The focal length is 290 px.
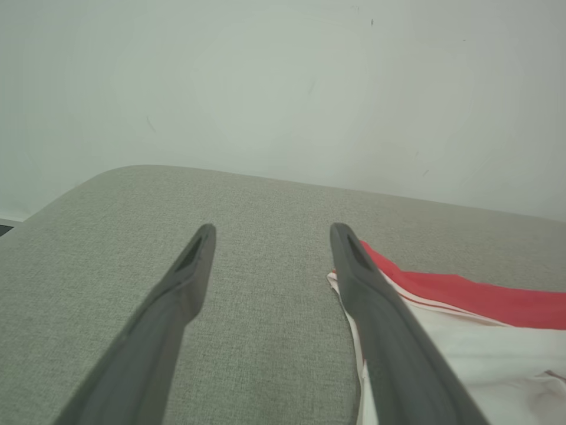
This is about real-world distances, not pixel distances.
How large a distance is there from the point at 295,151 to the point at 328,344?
46.1 centimetres

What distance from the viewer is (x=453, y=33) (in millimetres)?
507

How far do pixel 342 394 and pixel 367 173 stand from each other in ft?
1.674

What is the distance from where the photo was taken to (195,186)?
1.322ft

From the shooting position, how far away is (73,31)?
517 mm

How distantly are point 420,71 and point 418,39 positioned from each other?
0.170ft

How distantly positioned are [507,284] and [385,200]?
0.610 ft

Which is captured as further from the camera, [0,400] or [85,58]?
[85,58]

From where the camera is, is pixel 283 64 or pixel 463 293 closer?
pixel 463 293

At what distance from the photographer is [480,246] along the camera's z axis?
1.124ft

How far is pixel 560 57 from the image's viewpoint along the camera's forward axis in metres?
0.514

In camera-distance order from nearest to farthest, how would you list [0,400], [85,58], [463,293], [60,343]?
[0,400] < [60,343] < [463,293] < [85,58]

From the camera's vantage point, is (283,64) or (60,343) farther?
(283,64)

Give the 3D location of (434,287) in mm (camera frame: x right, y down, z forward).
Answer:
(137, 68, 259)

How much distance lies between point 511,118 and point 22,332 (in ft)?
2.574

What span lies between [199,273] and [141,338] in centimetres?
2.7

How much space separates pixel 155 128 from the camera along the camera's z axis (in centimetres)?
59.4

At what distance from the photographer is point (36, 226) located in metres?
0.297

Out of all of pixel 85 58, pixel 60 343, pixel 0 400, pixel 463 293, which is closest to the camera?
pixel 0 400

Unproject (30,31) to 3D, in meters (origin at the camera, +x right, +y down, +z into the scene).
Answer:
(-0.486, -0.352, 0.516)

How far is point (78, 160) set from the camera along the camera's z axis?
63.1cm

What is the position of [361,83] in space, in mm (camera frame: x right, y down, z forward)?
(147, -242, 549)

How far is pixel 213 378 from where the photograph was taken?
0.578 feet
